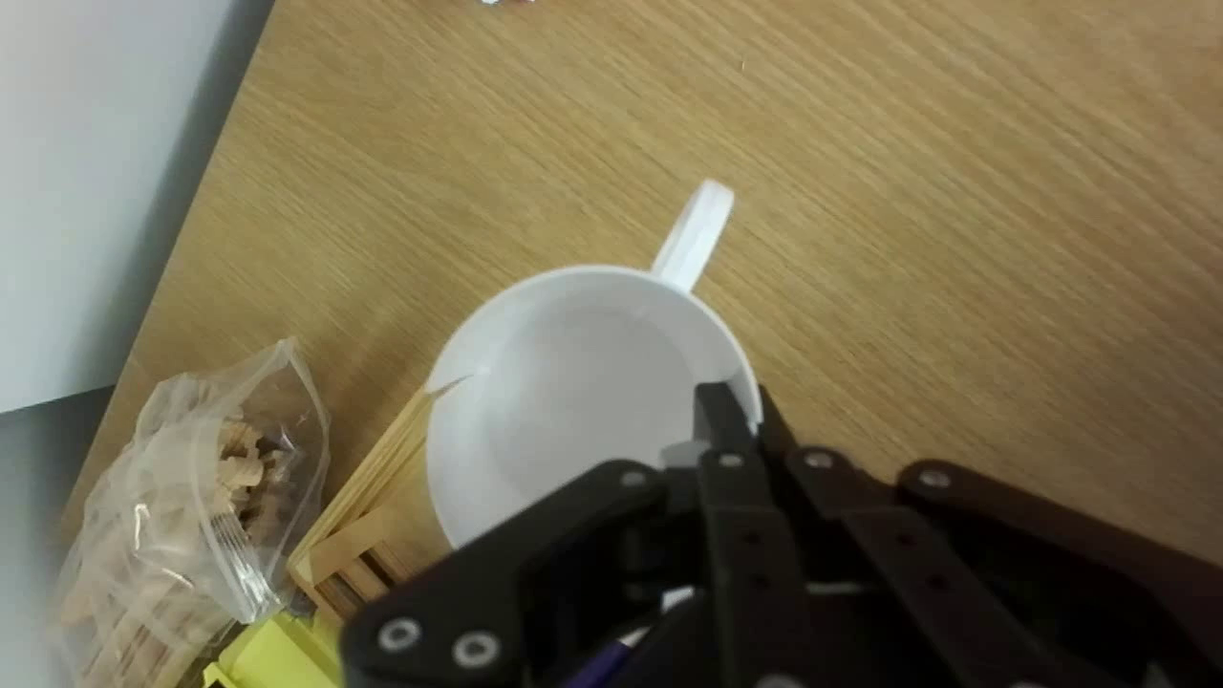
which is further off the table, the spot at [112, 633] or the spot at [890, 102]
the spot at [112, 633]
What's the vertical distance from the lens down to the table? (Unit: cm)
approx. 29.9cm
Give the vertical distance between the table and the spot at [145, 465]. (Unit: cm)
approx. 7.2cm
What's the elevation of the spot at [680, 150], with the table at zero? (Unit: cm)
approx. 0.0cm
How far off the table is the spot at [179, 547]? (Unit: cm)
approx. 7.8cm
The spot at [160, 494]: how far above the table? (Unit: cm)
approx. 7.7cm
